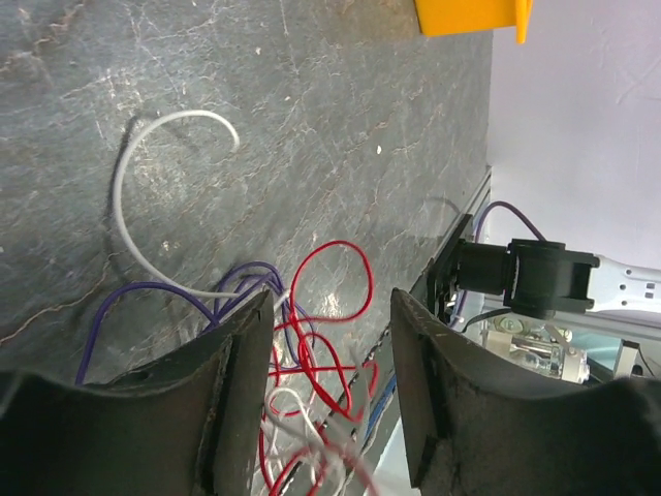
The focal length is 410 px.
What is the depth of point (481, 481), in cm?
6.3
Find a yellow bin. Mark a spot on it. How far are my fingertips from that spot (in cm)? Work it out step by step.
Where the fingertips would meet: at (330, 302), depth ≈ 14.9 cm
Yellow bin: at (448, 21), depth ≈ 31.0 cm
Forward = object depth - fingertip depth = 31.0 - 14.9 = 16.1 cm
Right of the fingertips ≈ 8.9 cm
Down from the fingertips ≈ -19.6 cm
Distance = √(forward² + right² + down²) = √(16.1² + 8.9² + (-19.6)²) = 26.9 cm
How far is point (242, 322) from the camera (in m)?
0.110
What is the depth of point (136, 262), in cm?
12.8
